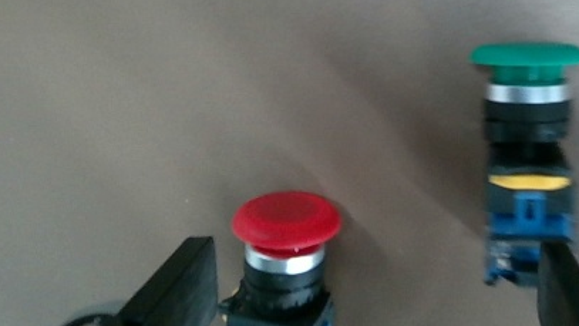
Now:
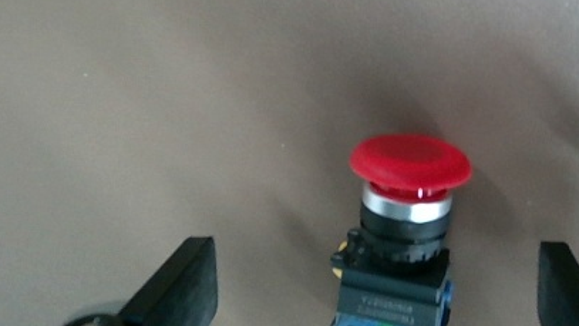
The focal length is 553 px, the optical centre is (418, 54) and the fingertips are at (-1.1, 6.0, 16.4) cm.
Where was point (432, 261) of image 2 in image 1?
[305, 307]
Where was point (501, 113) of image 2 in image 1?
[370, 169]
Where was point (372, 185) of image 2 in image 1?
[251, 245]
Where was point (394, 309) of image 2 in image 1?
out of view
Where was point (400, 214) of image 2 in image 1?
[275, 268]
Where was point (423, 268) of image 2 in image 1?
[296, 313]
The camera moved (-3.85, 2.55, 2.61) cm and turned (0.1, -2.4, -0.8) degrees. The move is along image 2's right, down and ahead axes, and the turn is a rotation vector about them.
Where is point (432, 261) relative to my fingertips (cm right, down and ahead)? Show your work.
Same point in image 1: (305, 307)
Lens distortion: small
With the camera's turn undone = (305, 307) rotated by (-0.1, 2.4, 0.8) degrees = (325, 305)
Parallax in x = 325 − 432 = -107 px
Pixels from centre = 325 − 418 = -93 px
Depth = (focal length × move right − pixels from centre × move ahead) / parallax = (553 × (-3.85) − (-93) × 2.61) / (-107) = (-2129.05 − (-242.73)) / (-107) = -1886.32 / (-107) = 17.6 cm
Right of the camera = (x − centre x) × depth / focal length = (432 − 418) × 17.6 / 553 = 0.4 cm
Down from the camera = (y − centre y) × depth / focal length = (261 − 54) × 17.6 / 553 = 6.6 cm
From the fingertips = (right, down, depth) − fingertips = (0.4, 6.6, 17.6) − (-1.1, 6.0, 16.4) = (1.5, 0.6, 1.2) cm
Between the fingers? maybe
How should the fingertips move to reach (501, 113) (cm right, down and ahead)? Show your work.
Same point in image 1: (370, 169)
Lens distortion: small
With the camera's turn undone = (370, 169) rotated by (-0.1, 2.4, 0.8) degrees = (392, 169)
Parallax in x = 392 − 501 = -109 px
Pixels from centre = 392 − 418 = -26 px
Depth = (focal length × move right − pixels from centre × move ahead) / parallax = (553 × (-3.85) − (-26) × 2.61) / (-109) = (-2129.05 − (-67.86)) / (-109) = -2061.19 / (-109) = 18.9 cm
Right of the camera = (x − centre x) × depth / focal length = (501 − 418) × 18.9 / 553 = 2.8 cm
Down from the camera = (y − centre y) × depth / focal length = (113 − 54) × 18.9 / 553 = 2.0 cm
From the fingertips = (right, down, depth) − fingertips = (2.8, 2.0, 18.9) − (-1.1, 6.0, 16.4) = (3.9, -4.0, 2.5) cm
Between the fingers? no
